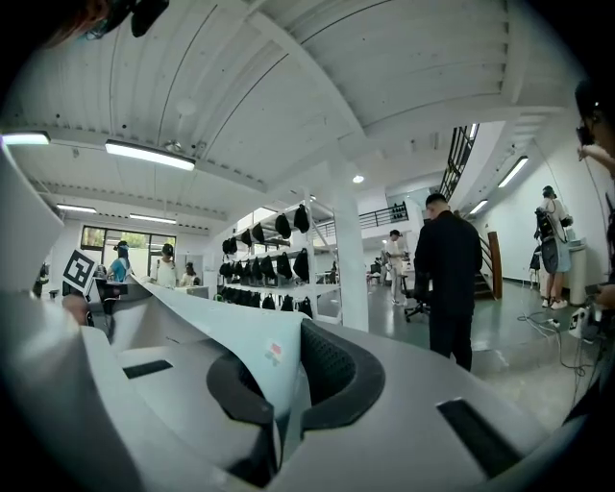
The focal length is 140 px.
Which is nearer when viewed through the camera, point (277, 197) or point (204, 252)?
point (277, 197)

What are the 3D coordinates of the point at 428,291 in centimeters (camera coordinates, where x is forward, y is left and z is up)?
(168.0, -177.0, -64.5)

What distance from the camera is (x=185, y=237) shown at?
13.119ft

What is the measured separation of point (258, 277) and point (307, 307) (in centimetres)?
79.5

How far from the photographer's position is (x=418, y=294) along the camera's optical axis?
5.821 feet

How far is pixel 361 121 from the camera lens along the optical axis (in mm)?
1347

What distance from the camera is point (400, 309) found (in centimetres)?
232.3

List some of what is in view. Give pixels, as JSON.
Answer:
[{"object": "cloth", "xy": [259, 344]}]

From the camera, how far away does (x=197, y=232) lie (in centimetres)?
428.9

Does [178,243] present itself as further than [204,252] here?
No

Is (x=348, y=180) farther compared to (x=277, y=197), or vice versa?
(x=277, y=197)

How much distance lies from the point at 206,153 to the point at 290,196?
4.89 metres

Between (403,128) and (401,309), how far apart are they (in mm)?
2848

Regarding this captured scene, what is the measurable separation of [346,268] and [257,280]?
1041mm

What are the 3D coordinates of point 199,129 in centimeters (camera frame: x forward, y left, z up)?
(120.6, 124.4, 138.8)

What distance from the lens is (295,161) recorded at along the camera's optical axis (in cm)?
206.5

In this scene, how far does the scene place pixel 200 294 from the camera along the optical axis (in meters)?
1.67

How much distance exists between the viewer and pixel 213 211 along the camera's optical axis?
3401 millimetres
